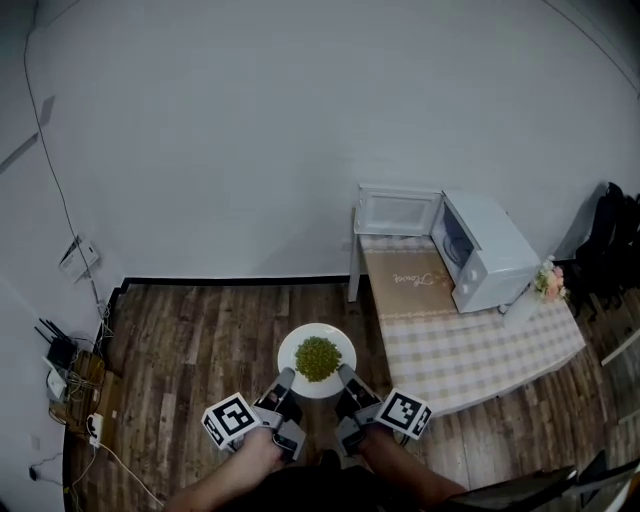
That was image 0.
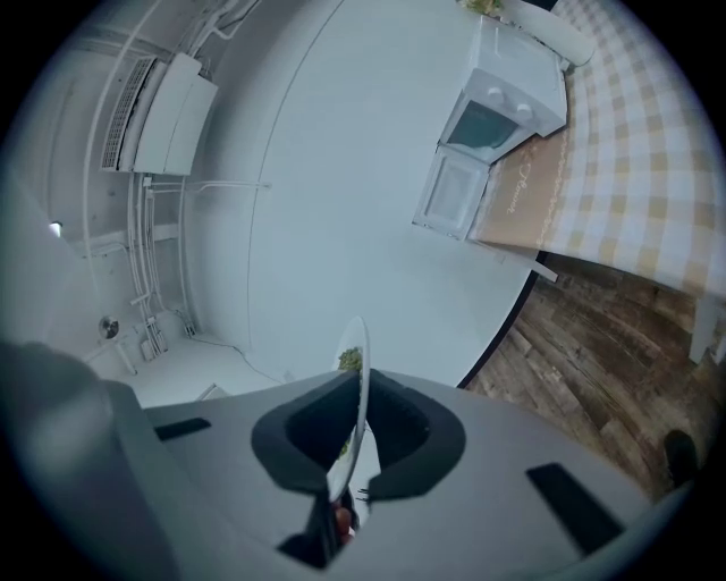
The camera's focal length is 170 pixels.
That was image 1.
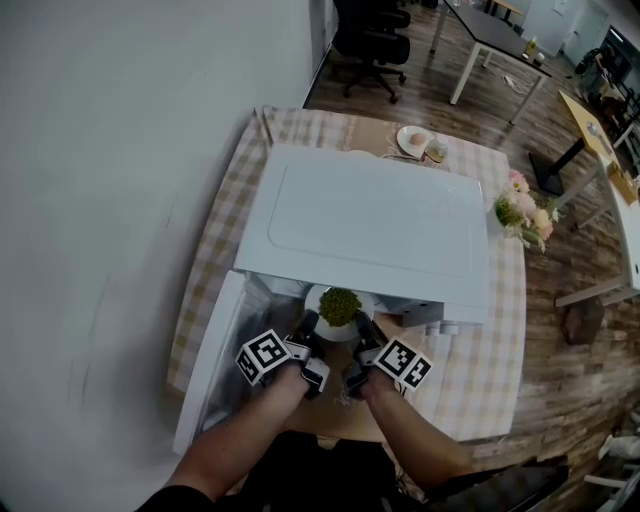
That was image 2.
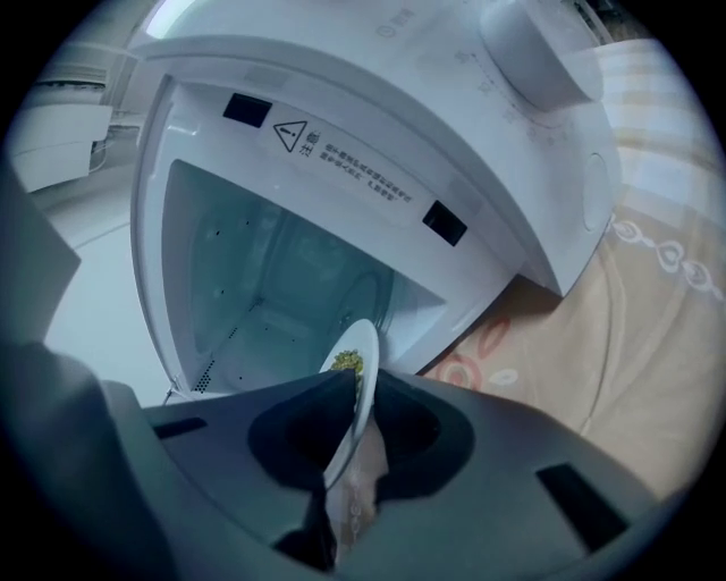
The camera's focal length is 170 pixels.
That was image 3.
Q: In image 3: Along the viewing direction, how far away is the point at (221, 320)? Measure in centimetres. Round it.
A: 23 cm
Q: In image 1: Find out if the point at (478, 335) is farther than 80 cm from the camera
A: yes
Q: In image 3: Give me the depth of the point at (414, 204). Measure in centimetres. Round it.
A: 7 cm
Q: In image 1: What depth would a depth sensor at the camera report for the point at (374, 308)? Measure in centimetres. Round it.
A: 116 cm
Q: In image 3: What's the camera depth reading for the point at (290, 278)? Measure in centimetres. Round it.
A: 36 cm
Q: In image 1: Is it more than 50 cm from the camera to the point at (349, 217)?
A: yes
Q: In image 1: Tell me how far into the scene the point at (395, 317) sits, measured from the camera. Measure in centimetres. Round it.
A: 116 cm
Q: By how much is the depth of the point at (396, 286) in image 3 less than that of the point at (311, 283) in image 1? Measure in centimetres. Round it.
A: 104 cm
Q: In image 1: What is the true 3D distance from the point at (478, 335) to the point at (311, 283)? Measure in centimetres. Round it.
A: 127 cm
